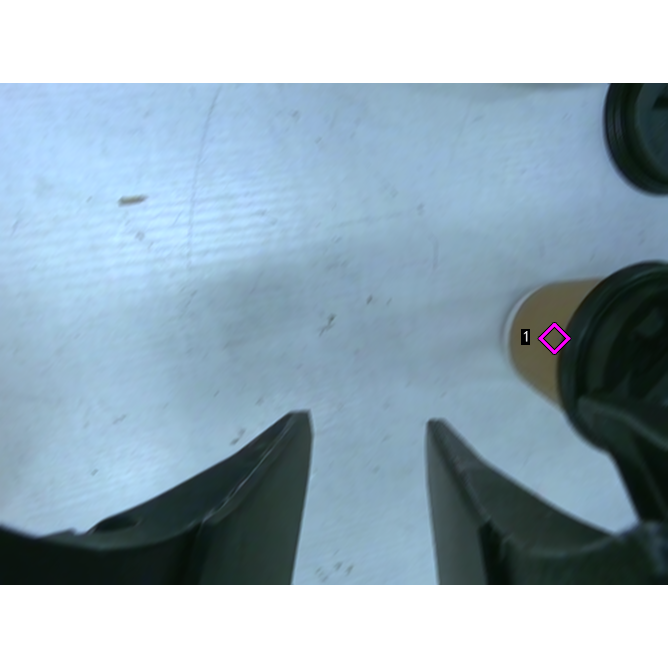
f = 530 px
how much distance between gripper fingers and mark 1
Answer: approximately 12.7 cm
